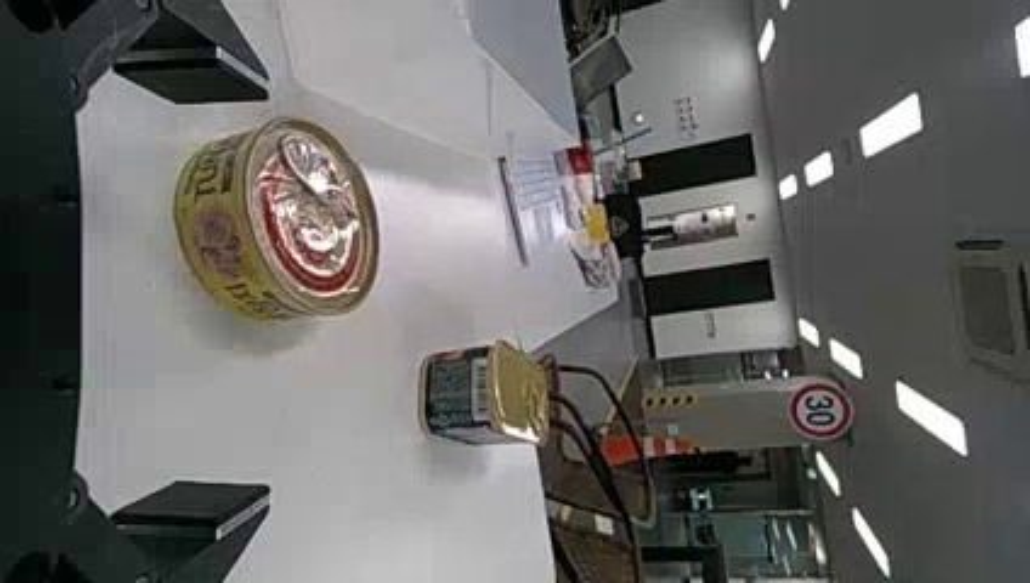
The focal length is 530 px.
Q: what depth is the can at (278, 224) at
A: Approx. 18.3 cm.
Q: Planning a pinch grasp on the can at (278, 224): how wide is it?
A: Approx. 7.9 cm.
